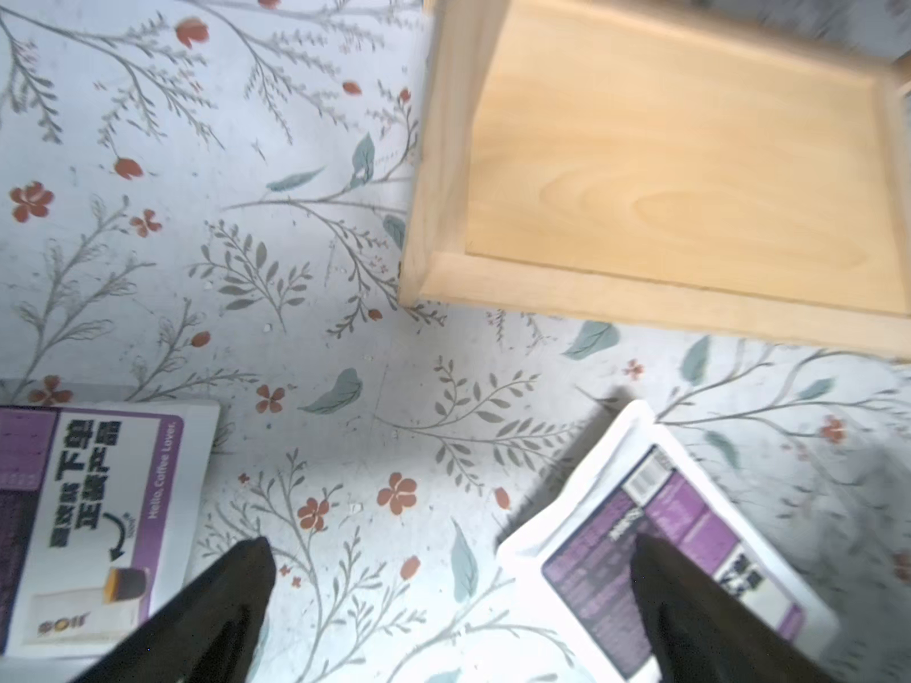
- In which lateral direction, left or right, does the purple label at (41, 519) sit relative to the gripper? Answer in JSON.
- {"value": "left"}
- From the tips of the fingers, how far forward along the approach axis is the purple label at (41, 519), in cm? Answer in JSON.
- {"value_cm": 3.1}
